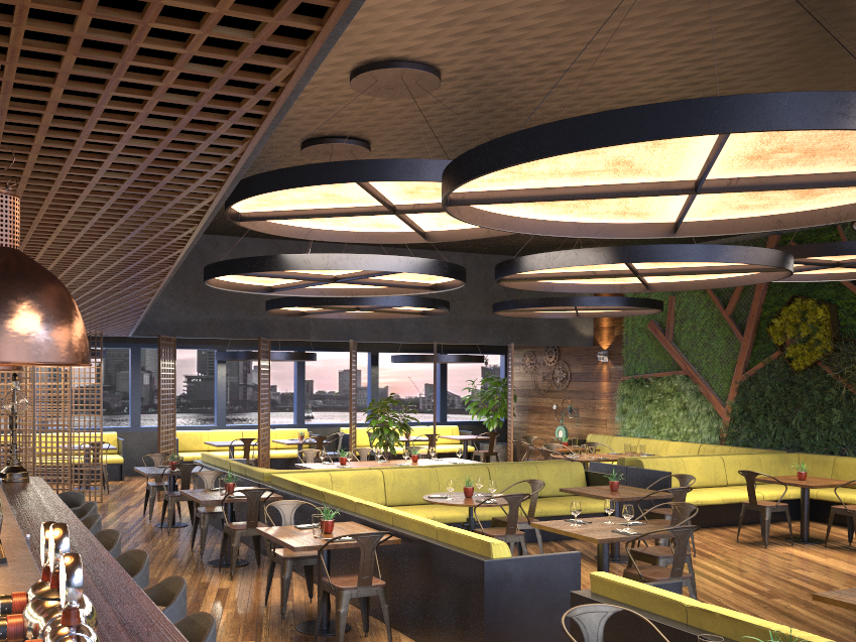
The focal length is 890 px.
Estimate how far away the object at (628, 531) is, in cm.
731.7
